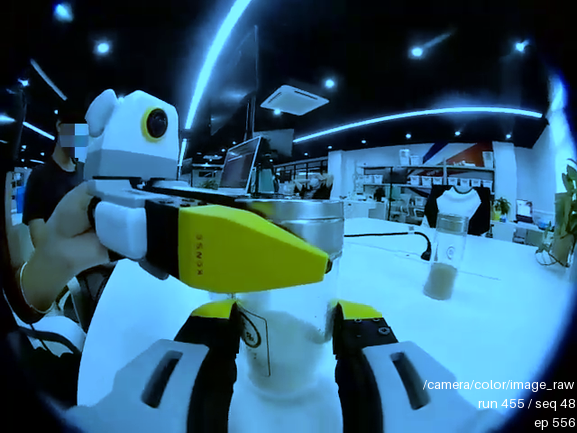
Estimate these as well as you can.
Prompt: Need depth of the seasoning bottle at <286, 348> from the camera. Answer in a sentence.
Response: The estimated depth of the seasoning bottle at <286, 348> from the camera is 76 millimeters.

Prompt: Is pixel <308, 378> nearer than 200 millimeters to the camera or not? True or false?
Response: true

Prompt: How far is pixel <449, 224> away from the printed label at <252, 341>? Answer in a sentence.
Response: The Euclidean distance from pixel <449, 224> to the printed label at <252, 341> measures 262 millimeters.

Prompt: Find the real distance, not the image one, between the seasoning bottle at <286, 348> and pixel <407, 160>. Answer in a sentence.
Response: A string stretched from the seasoning bottle at <286, 348> to pixel <407, 160> would measure 5519 millimeters.

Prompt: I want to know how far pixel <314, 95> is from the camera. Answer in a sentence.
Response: In this image, the depth of pixel <314, 95> is roughly 2648 millimeters.

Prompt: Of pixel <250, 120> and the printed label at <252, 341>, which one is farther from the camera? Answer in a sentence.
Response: Of the printed label at <252, 341> and pixel <250, 120>, the one with the larger depth is pixel <250, 120>.

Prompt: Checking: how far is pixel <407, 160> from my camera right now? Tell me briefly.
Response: Pixel <407, 160> lies at roughly 4240 millimeters from the camera.

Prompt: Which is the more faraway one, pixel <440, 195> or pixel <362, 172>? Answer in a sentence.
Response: Between pixel <440, 195> and pixel <362, 172>, the greater distance from the camera belongs to pixel <362, 172>.

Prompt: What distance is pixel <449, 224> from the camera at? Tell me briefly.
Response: Along the camera's viewing axis, pixel <449, 224> is 185 millimeters out.

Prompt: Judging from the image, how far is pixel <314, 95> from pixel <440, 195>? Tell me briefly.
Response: Pixel <314, 95> and pixel <440, 195> sit about 2613 millimeters from each other.

